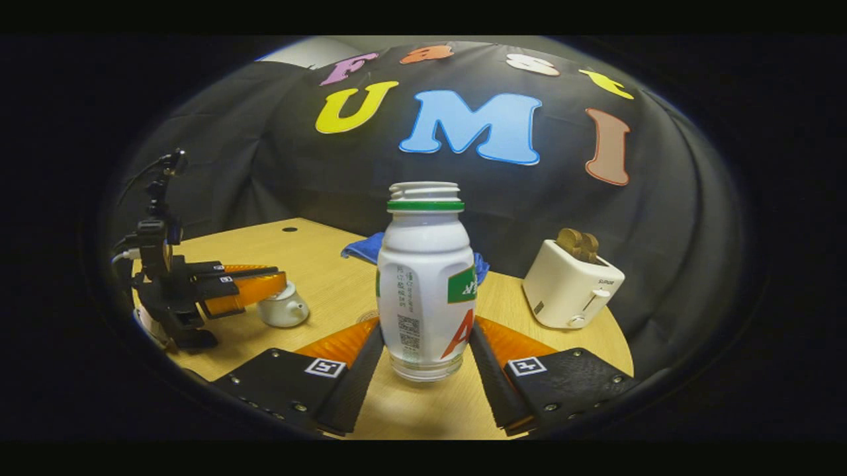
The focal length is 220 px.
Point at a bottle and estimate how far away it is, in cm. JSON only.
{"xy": [425, 260], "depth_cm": 9.7}
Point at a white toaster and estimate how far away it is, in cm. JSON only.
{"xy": [572, 286], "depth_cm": 26.8}
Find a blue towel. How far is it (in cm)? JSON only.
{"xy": [362, 248], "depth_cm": 49.8}
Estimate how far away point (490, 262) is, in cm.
53.7
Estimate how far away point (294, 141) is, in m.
0.659
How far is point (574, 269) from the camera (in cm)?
26.2
